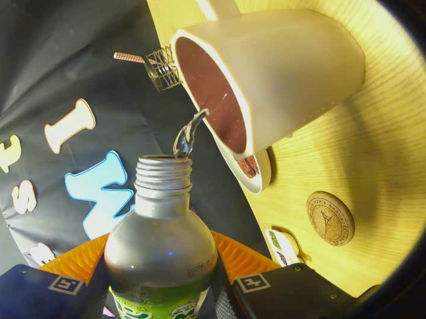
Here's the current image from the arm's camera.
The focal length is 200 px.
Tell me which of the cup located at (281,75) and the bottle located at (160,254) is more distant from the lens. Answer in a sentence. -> Of the cup located at (281,75) and the bottle located at (160,254), the more distant from the viewpoint is the bottle.
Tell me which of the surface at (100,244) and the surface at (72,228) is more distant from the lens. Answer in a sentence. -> Of the surface at (100,244) and the surface at (72,228), the more distant from the viewpoint is the surface at (72,228).
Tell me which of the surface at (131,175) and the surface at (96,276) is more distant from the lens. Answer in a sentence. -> Of the surface at (131,175) and the surface at (96,276), the more distant from the viewpoint is the surface at (131,175).
